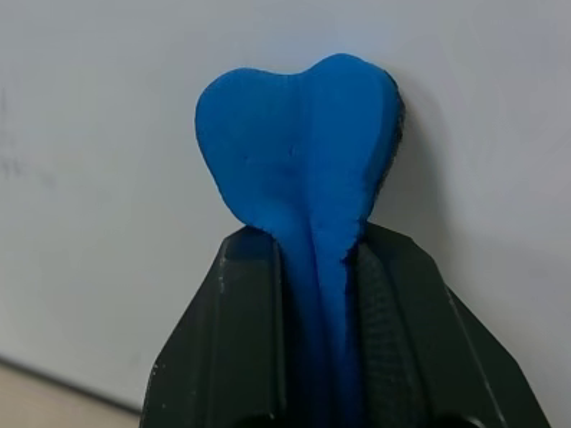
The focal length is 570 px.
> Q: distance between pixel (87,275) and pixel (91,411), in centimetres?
Just about 5.5 cm.
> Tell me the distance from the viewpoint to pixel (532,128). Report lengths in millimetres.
Around 101 mm.
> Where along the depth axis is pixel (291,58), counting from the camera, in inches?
Looks like 4.2 in.
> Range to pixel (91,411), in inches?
It's 7.0 in away.
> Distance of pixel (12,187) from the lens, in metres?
The camera is 0.138 m from pixel (12,187).
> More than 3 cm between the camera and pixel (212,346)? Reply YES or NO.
YES
